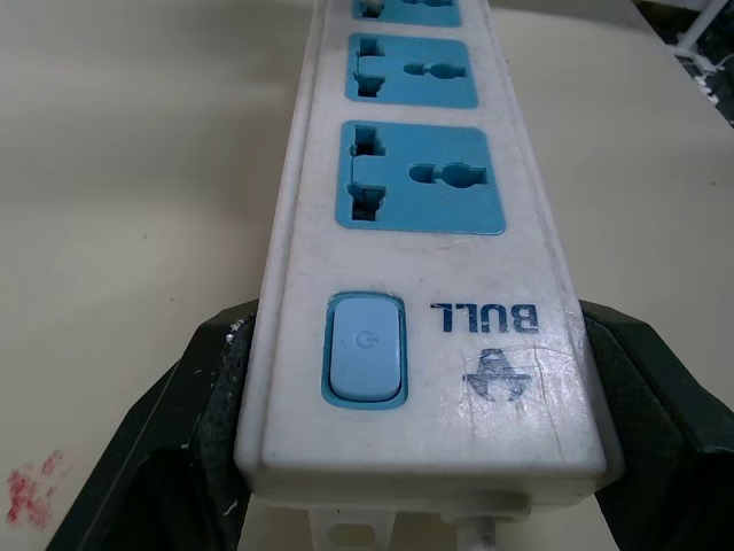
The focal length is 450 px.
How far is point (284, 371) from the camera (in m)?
0.068
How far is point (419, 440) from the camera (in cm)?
6.4
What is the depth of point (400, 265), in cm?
8.0
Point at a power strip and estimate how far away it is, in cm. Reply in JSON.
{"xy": [421, 379], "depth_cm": 6.9}
